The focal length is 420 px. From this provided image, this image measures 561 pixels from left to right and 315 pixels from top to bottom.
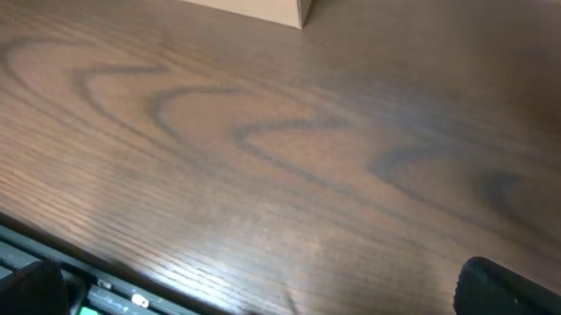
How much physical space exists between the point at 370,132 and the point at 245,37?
0.537 ft

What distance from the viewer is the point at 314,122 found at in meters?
0.41

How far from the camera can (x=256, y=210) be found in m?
0.39

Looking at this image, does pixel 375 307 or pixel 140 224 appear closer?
pixel 375 307

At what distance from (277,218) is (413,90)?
0.585 ft

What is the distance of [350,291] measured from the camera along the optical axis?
368mm

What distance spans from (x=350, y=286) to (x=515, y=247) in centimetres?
14.3

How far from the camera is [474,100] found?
0.40 meters

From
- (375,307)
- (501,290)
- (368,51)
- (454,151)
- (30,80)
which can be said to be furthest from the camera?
(30,80)

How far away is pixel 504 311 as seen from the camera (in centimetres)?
7.9

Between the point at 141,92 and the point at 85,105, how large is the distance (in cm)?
6.4

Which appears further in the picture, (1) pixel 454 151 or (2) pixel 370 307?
(1) pixel 454 151

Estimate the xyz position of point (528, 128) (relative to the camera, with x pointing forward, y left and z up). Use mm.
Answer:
(387, -224, 27)

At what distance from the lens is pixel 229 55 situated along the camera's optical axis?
43.0 centimetres

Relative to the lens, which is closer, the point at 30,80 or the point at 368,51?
the point at 368,51

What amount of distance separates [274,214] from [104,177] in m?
0.18

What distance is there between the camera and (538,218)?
369mm

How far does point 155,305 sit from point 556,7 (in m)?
0.47

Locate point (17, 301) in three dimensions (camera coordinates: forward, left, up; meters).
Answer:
(0.078, 0.051, -0.028)

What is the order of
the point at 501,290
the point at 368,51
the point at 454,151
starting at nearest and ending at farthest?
1. the point at 501,290
2. the point at 454,151
3. the point at 368,51

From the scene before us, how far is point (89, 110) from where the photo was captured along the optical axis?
0.43 metres

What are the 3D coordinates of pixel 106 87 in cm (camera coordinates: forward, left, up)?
(43.4, 18.7, 7.5)

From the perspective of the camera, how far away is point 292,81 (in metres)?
0.42
